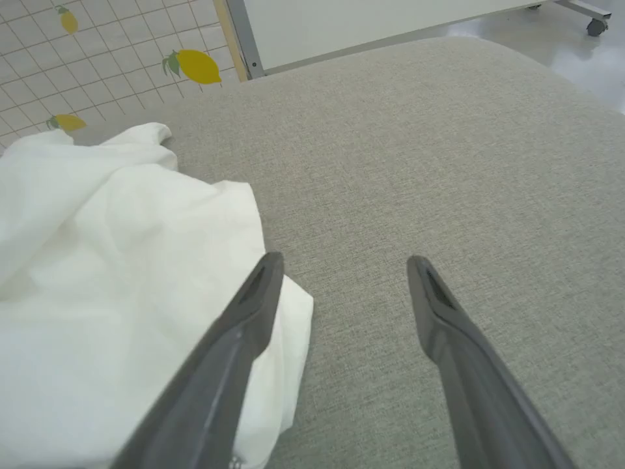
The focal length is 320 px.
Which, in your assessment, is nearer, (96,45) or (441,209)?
(441,209)

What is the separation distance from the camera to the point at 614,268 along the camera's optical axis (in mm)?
170

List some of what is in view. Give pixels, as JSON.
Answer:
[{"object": "garment", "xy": [79, 273]}]

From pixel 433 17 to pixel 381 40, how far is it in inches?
7.79

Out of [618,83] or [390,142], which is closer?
[390,142]

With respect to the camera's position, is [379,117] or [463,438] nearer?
[463,438]

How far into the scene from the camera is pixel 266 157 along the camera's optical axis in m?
0.256

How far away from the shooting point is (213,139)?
284 millimetres

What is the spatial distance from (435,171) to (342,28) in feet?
3.120

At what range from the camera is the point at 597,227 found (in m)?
0.188

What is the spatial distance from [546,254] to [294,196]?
0.533ft

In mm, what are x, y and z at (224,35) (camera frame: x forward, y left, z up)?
(741, 201, 457)

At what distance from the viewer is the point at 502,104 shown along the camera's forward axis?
27.2 centimetres

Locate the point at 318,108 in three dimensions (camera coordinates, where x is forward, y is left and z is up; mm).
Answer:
(296, -6, 116)

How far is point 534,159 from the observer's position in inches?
8.96

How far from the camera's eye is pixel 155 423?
5.8 centimetres

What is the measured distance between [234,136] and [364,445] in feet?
0.808

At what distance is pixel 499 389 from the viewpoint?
0.195ft
